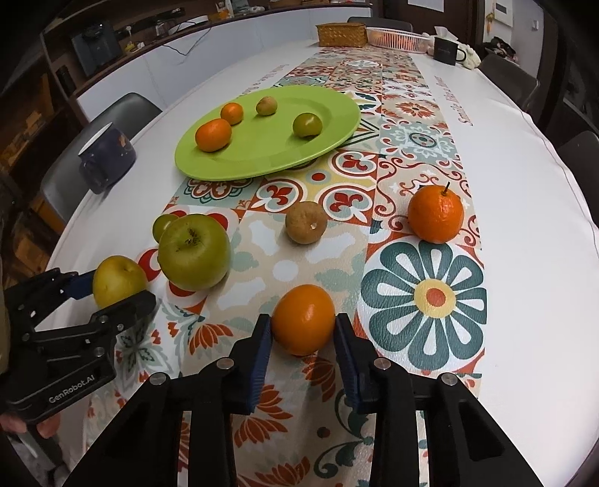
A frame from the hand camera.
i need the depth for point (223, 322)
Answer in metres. Around 0.139 m.
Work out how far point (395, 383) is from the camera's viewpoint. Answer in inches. Around 2.6 in.
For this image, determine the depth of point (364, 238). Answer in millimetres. Around 156 mm.
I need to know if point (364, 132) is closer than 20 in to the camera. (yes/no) Yes.
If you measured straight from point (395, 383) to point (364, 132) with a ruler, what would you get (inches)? Around 9.5 in.
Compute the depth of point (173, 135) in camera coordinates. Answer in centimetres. Around 30.1 cm.
